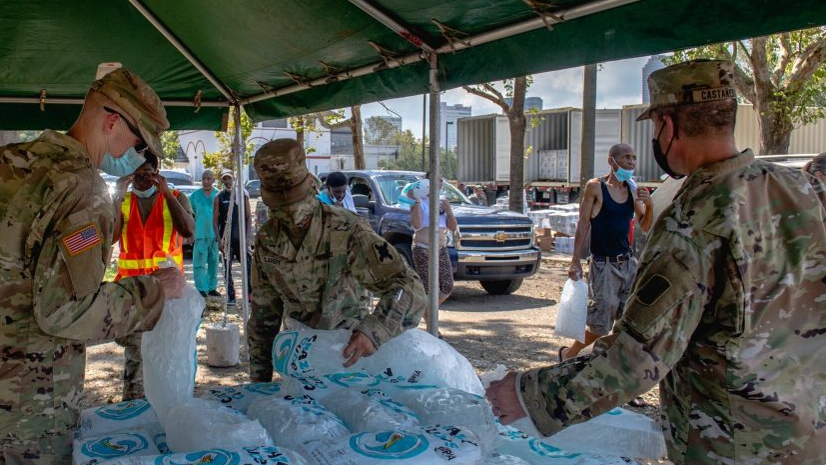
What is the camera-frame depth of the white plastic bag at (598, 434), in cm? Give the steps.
Opposite edges: (544, 438), (665, 455)
True span across the view ~ 38.7 cm
Span in pixels = sqrt((665 - 544)**2 + (455 - 438)**2) = 122 px
Focal length ~ 750 px
Distance = focal length * true span / span in pixels = 750 * 38.7 / 122 = 237.9 cm
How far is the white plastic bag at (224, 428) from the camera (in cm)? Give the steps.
Opposite edges: (165, 434), (265, 429)
True span across the view ~ 30.4 cm
Span in pixels = sqrt((265 - 165)**2 + (434 - 429)**2) = 100 px
Distance = focal length * true span / span in pixels = 750 * 30.4 / 100 = 228.0 cm
